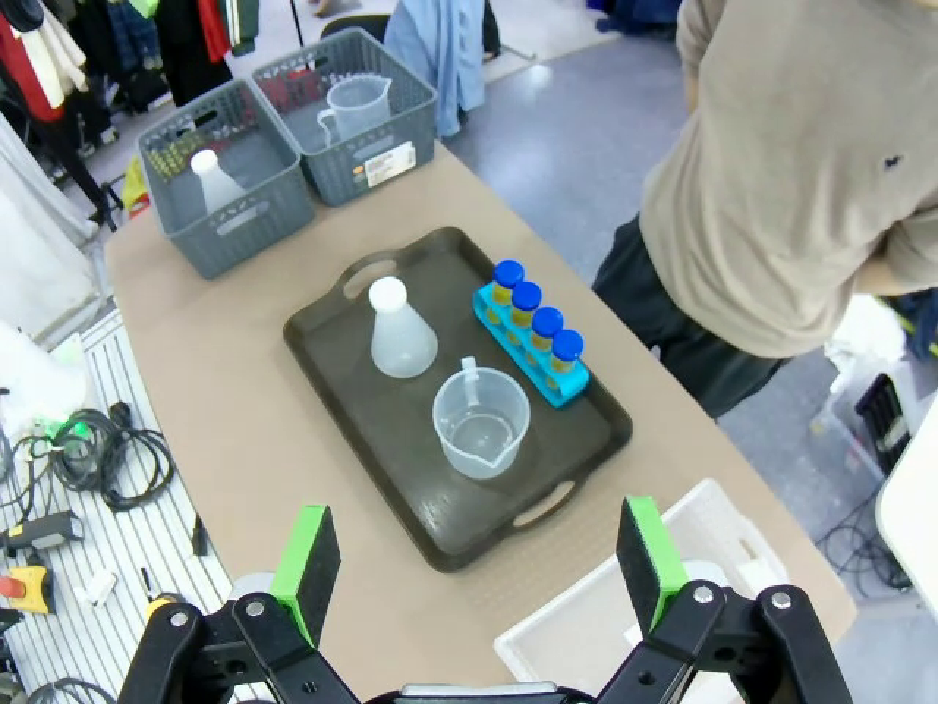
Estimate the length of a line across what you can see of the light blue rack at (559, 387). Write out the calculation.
Real span ≈ 18.0 cm
Edges: (475, 292), (578, 394)
Span in the image = √((578 − 475)² + (394 − 292)²) = 145 px
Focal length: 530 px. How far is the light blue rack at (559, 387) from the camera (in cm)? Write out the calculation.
Distance = focal length × real span ÷ span in the image = 530 × 18.0 ÷ 145 = 65.8 cm
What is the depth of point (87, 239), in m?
1.906
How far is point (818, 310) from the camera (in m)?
0.594
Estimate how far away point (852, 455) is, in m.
1.462
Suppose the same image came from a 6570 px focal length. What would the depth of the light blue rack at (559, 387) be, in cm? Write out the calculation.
Distance = focal length × real span ÷ span in the image = 6570 × 18.0 ÷ 145 = 815.6 cm
